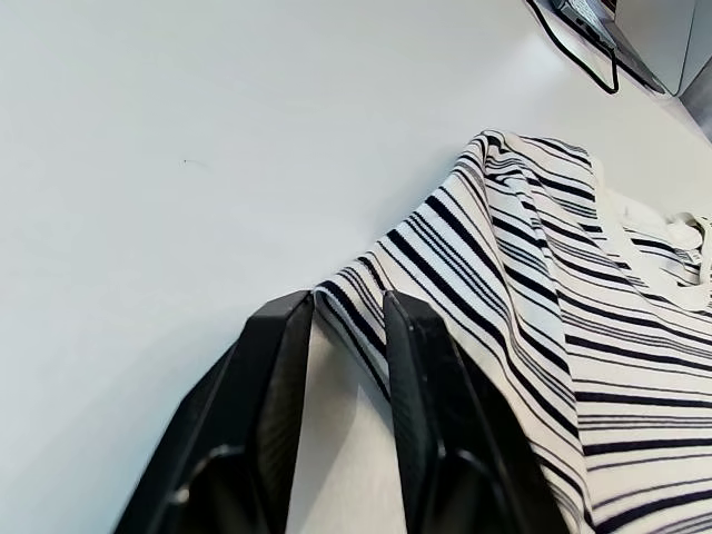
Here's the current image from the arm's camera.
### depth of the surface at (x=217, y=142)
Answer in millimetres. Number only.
113

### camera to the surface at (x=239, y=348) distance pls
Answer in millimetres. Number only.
69

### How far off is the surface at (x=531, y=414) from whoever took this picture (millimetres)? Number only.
113

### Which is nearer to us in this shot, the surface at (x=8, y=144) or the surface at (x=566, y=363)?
surface at (x=8, y=144)

